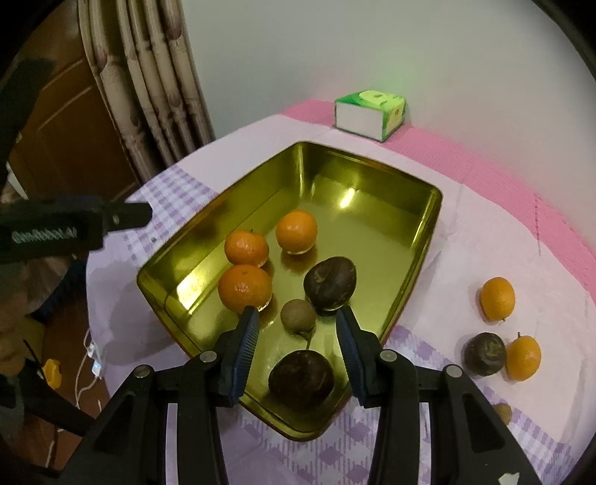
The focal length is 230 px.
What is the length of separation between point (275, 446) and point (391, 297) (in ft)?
0.478

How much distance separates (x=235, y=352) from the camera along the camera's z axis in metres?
0.076

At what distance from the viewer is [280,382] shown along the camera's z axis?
11.2 cm

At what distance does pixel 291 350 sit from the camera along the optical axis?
0.155 m

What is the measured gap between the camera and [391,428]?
0.135ft

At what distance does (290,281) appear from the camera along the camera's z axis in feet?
0.630

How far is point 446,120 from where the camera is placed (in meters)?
0.329

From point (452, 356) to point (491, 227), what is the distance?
182 mm

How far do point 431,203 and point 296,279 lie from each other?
151mm

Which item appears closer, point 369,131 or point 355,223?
point 355,223

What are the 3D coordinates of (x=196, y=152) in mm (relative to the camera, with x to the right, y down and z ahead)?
(-185, -168, 373)

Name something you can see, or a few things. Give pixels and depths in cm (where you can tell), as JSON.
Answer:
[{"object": "gold tin", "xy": [417, 238]}, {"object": "fruits", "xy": [498, 298]}, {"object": "tissue box", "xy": [369, 116], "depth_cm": 32.5}]

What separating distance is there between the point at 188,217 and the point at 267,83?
0.557 meters

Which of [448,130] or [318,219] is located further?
[448,130]

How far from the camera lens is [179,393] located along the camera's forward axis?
0.053 meters

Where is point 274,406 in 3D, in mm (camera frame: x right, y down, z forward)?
(-16, 112, 129)

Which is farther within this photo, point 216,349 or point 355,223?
point 355,223

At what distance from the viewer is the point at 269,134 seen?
0.385 meters
